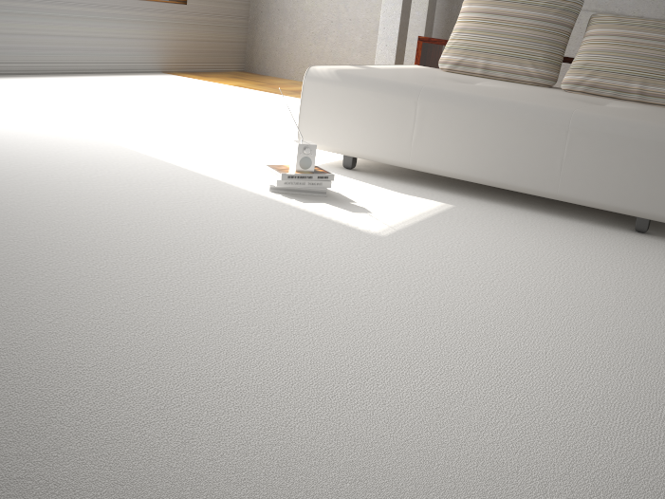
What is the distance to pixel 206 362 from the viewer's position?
202cm

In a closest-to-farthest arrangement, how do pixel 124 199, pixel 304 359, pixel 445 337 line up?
1. pixel 304 359
2. pixel 445 337
3. pixel 124 199

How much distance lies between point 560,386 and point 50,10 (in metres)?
5.95

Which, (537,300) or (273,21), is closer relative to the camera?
(537,300)

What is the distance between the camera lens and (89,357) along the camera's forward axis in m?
1.98

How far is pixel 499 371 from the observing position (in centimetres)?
215

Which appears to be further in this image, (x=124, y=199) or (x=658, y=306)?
(x=124, y=199)

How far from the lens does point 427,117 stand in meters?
4.14

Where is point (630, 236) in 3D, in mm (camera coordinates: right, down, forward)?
(1356, -57, 3748)

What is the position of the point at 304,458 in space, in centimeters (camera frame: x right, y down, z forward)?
(-5, 40, 165)

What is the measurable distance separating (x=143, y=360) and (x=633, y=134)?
102 inches

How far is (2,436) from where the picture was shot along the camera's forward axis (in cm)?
163

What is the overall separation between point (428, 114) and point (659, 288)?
1570mm

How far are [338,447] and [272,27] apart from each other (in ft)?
25.9

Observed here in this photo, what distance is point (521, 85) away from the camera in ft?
16.3

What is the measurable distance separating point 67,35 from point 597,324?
226 inches

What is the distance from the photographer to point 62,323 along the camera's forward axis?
84.6 inches

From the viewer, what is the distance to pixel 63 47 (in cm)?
702

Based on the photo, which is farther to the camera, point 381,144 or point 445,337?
point 381,144

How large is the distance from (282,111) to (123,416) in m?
4.94

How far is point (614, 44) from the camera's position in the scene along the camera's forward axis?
4882mm

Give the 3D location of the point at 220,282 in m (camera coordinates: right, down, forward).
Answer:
(-0.34, 0.10, 2.57)

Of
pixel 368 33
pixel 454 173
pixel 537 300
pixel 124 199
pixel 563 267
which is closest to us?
pixel 537 300
